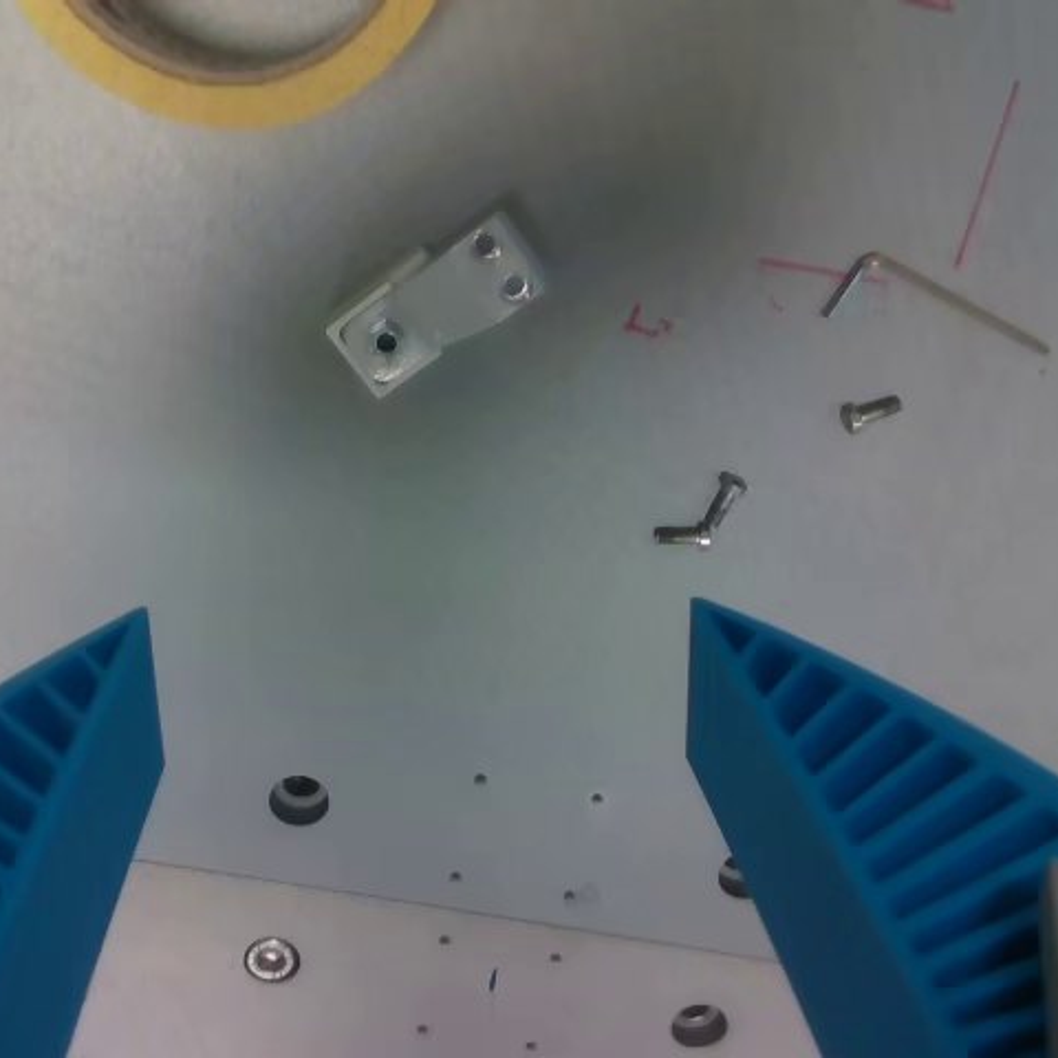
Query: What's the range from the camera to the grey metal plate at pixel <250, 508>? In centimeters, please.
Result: 32.0
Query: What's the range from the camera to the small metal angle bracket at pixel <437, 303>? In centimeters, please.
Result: 28.5
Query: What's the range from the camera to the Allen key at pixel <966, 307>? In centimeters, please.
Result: 30.2
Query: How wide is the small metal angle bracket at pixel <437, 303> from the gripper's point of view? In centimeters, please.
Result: 2.2
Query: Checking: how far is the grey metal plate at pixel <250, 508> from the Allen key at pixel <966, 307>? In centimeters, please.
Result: 17.0
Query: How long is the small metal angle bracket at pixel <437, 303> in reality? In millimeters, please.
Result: 47
